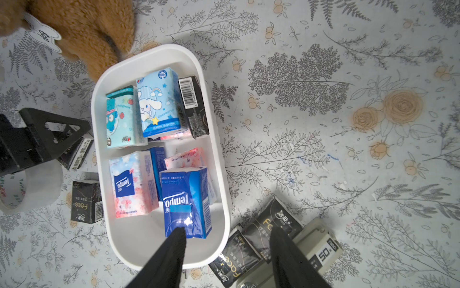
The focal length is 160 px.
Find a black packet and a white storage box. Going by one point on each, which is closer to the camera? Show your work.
Black packet: pixel (275, 215), depth ≈ 19.9 cm
White storage box: pixel (136, 233), depth ≈ 22.5 cm
Compare the depths: 19.9 < 22.5
Closer to the camera: black packet
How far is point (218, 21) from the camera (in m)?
0.25
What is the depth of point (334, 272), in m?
0.20
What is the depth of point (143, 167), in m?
0.21
